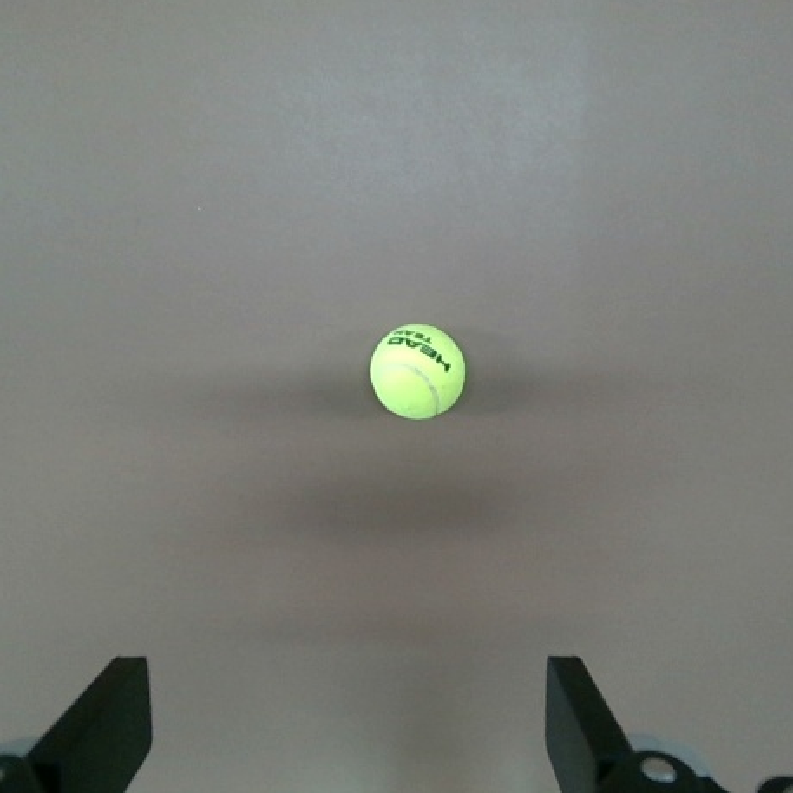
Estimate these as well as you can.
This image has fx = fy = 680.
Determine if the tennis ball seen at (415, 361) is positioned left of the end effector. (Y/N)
N

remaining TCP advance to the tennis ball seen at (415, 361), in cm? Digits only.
29.0

